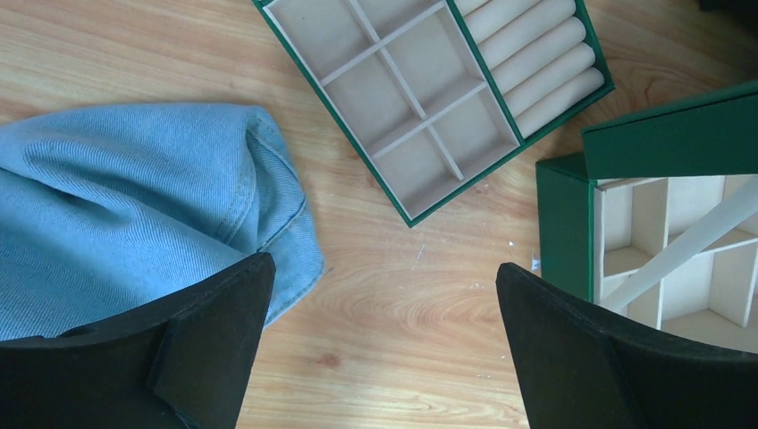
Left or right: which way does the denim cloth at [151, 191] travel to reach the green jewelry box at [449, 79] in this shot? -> Right
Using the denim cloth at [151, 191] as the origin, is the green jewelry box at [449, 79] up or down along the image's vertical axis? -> Up
